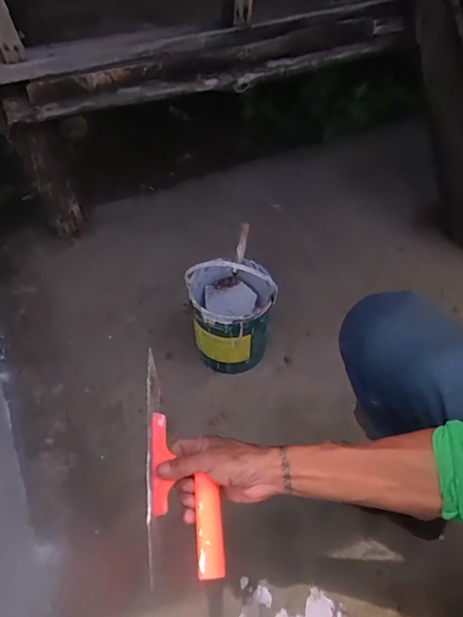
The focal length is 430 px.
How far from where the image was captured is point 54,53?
2.857 ft

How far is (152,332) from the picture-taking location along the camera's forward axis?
1.05m

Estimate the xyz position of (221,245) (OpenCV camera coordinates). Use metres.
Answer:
(-0.029, -0.174, 1.188)

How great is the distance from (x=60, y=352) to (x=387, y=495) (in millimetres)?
805

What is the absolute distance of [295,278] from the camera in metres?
1.07

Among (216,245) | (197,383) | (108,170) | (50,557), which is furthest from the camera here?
(108,170)

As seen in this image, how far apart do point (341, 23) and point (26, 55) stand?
0.84 metres

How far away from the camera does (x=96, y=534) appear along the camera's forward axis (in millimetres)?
762

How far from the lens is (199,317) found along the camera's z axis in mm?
866

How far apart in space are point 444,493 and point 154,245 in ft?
3.33

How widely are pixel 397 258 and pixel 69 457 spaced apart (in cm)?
96.6

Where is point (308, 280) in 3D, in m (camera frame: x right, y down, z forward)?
(0.194, -0.071, 1.082)

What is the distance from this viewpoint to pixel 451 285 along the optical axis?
114.9 centimetres

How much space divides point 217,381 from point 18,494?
0.43 m

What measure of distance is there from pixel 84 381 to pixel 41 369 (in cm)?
10.5

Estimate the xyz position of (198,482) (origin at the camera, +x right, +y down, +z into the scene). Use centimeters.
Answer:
(-3.6, 19.4, 48.1)

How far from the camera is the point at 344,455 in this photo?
1.456 ft

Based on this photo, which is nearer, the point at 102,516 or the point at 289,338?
the point at 102,516

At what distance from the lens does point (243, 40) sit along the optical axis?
3.243 ft

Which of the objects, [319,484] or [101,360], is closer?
[319,484]

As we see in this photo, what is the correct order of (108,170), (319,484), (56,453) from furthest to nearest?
(108,170)
(56,453)
(319,484)

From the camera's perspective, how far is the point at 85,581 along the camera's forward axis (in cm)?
71.0

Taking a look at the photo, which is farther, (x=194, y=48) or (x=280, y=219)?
(x=280, y=219)
